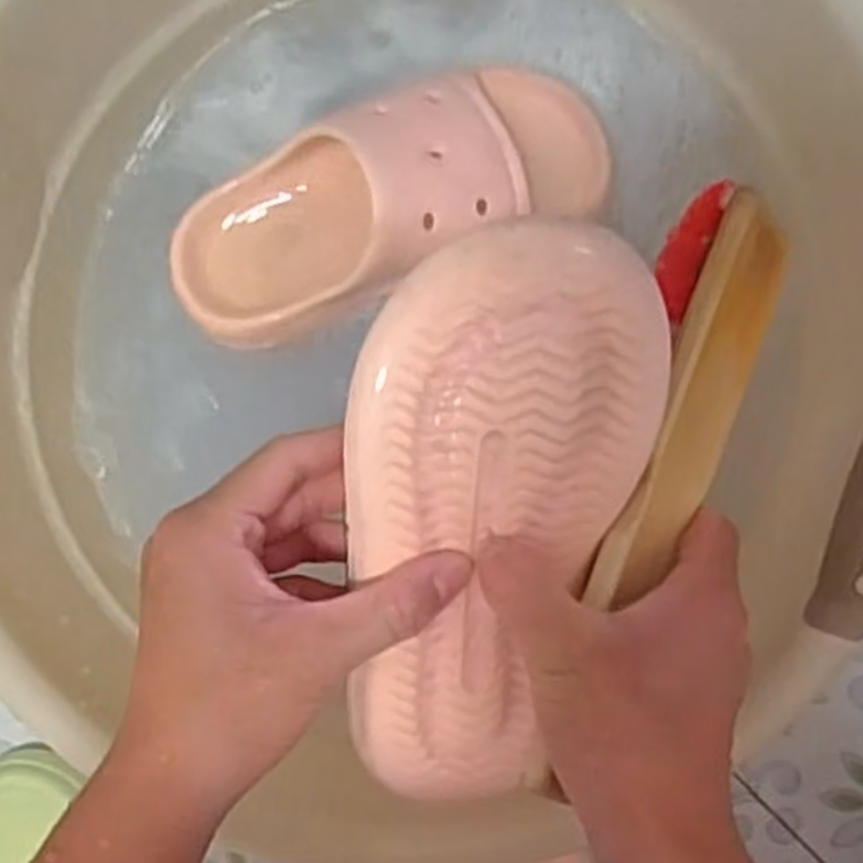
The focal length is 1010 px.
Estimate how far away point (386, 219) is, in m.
0.401
